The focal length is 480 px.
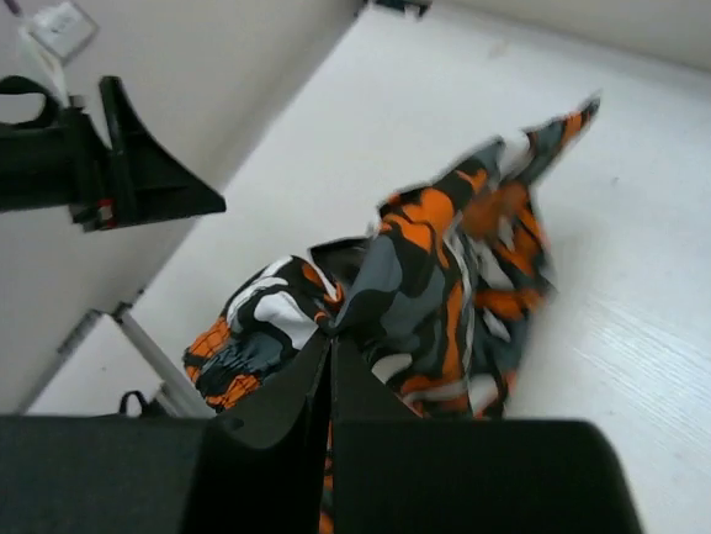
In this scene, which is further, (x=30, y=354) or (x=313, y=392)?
(x=30, y=354)

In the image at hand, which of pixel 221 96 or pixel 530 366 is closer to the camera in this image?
pixel 530 366

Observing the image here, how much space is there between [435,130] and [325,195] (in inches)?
7.25

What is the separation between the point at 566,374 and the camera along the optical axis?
0.508 meters

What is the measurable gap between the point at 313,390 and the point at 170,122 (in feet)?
2.475

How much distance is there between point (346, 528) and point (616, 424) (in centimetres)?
53.5

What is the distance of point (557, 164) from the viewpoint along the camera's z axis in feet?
1.963

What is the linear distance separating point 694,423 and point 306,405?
51.0cm

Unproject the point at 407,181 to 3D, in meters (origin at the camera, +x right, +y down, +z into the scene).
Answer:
(0.073, -0.119, 0.673)

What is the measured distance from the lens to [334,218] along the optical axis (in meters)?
0.697

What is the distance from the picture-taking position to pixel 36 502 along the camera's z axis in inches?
1.15

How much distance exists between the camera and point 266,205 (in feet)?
2.485

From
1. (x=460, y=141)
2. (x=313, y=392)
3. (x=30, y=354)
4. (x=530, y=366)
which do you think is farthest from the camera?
(x=30, y=354)

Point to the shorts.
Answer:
[439,269]

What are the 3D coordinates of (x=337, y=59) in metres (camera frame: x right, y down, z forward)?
(-0.031, -0.355, 0.825)

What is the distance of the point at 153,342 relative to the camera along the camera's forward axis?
2.446ft

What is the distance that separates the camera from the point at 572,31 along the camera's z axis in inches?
25.43

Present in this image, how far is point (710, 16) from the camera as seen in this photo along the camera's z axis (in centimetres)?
50.6
